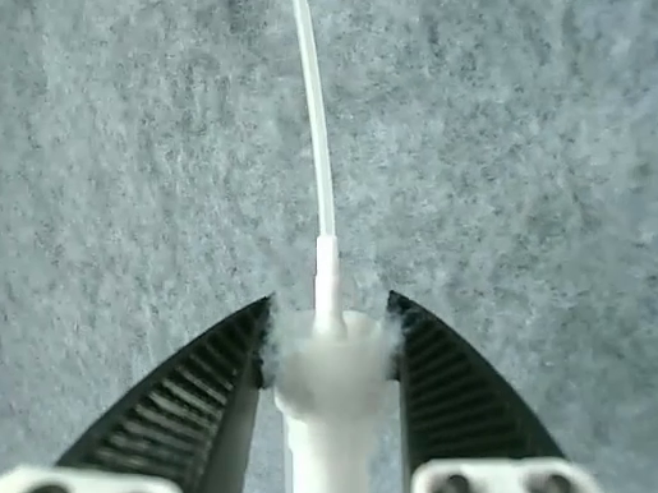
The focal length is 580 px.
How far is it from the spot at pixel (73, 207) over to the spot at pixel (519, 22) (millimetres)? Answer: 156
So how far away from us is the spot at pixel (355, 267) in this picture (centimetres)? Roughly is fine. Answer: 16
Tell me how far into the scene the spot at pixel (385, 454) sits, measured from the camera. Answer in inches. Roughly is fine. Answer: 7
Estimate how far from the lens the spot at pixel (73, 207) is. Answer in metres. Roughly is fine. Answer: 0.20
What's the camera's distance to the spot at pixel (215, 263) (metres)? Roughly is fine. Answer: 0.18
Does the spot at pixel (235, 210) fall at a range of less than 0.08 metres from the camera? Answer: no
